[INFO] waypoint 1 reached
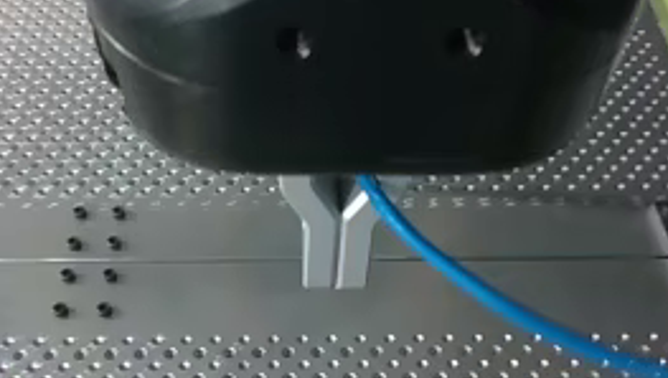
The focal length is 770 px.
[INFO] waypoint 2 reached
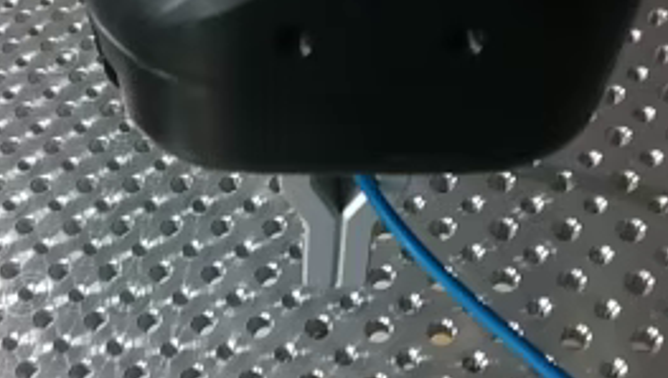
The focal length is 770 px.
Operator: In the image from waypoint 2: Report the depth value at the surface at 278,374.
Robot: around 0.248 metres
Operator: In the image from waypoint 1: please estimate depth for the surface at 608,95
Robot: around 0.714 metres
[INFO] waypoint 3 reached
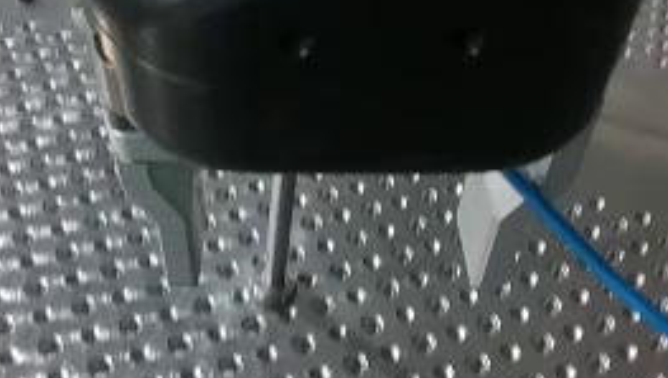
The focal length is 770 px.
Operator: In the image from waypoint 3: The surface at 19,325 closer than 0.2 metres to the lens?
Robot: no
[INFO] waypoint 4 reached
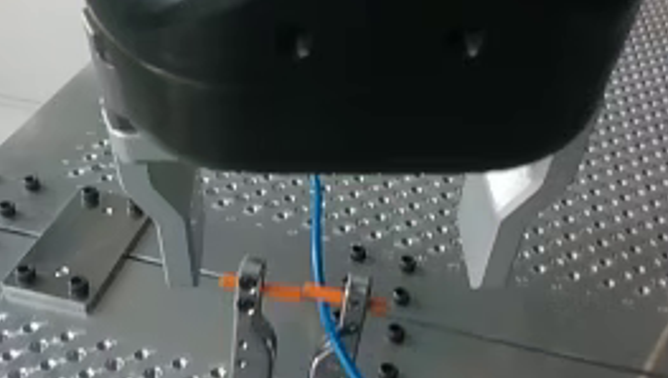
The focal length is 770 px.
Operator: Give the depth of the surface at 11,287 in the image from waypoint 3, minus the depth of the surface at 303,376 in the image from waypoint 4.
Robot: -0.098 metres
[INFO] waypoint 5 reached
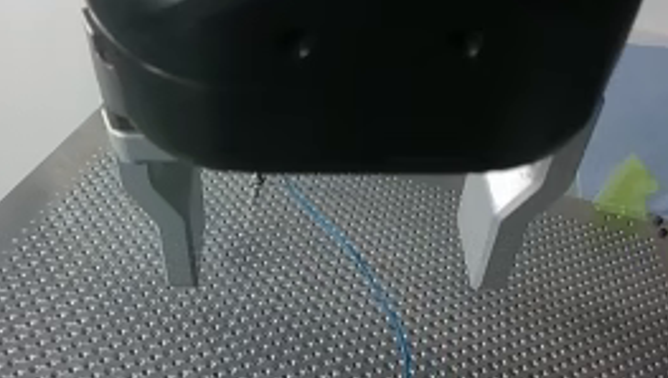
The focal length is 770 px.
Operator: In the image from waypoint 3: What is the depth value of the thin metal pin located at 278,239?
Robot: around 0.273 metres
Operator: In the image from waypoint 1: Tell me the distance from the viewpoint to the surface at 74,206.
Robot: around 0.591 metres
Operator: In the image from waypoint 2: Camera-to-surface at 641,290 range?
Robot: around 0.253 metres
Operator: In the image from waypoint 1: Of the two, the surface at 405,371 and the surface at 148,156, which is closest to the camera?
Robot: the surface at 405,371
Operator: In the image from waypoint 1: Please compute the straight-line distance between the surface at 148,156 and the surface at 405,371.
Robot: around 0.279 metres
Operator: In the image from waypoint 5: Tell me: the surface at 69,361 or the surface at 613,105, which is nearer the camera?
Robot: the surface at 69,361
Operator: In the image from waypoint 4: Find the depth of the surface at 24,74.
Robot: around 1.807 metres
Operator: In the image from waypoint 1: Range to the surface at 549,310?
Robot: around 0.552 metres
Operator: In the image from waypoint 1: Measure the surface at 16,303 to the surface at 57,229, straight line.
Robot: around 0.070 metres
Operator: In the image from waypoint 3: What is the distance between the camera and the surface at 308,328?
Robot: around 0.283 metres
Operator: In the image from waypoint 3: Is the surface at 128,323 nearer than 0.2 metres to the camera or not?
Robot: no
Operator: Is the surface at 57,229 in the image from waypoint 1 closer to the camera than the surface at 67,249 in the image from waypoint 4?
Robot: no
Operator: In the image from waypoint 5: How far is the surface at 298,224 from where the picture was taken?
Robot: around 0.911 metres
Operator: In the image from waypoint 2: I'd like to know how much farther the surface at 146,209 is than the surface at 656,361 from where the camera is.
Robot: around 0.058 metres
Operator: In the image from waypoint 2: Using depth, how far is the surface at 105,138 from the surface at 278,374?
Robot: around 0.133 metres
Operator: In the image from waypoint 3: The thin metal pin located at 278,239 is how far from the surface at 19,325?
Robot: around 0.098 metres
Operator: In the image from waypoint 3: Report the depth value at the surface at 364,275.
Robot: around 0.307 metres
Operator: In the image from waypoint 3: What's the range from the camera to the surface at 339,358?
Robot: around 0.275 metres
